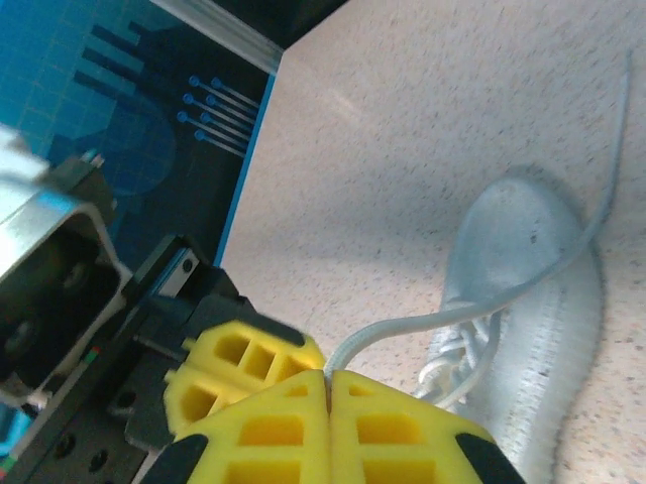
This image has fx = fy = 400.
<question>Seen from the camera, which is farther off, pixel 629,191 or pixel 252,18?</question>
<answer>Pixel 252,18.</answer>
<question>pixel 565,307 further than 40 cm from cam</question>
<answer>No.</answer>
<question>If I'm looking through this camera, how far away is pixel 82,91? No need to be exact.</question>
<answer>63 cm.</answer>
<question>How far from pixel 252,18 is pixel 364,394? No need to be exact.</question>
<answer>81 cm.</answer>
